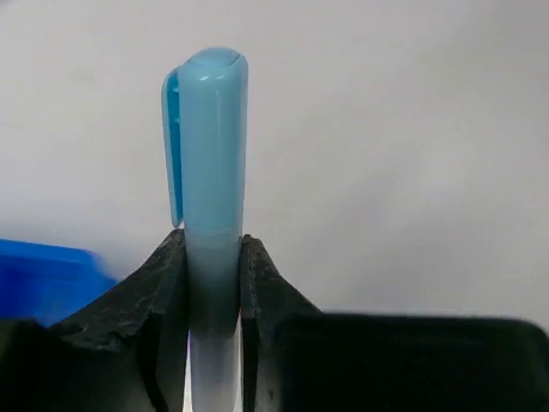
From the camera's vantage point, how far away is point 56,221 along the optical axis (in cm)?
39.8

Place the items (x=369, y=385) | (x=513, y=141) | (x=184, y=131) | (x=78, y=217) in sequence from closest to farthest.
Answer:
1. (x=369, y=385)
2. (x=184, y=131)
3. (x=78, y=217)
4. (x=513, y=141)

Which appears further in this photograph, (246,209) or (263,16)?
(263,16)

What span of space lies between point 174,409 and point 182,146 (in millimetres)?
57

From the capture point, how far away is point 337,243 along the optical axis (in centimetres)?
39.4

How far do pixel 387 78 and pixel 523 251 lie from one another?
0.19 m

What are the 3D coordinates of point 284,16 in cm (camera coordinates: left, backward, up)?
(-1.0, -47.4, 19.3)

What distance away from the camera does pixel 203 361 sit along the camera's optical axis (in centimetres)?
13.5

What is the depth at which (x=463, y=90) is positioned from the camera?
17.48 inches

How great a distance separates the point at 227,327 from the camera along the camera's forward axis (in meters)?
0.13

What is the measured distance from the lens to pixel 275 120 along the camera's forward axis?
433mm

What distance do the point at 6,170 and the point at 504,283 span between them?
1.444ft

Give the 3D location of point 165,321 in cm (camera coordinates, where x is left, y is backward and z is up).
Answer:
(2.0, -8.3, -2.1)

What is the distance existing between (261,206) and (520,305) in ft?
0.71

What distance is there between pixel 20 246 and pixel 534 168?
0.41 meters

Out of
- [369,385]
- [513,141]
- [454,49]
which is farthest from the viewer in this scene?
[454,49]

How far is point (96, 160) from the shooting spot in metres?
0.42

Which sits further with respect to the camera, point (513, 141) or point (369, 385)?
point (513, 141)

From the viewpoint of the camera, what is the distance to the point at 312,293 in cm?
38.0

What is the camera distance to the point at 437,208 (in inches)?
15.93

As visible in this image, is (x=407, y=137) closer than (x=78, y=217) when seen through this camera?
No

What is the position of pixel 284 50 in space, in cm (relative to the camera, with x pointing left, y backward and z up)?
(-0.9, -45.9, 15.3)

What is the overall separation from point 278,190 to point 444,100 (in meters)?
0.18
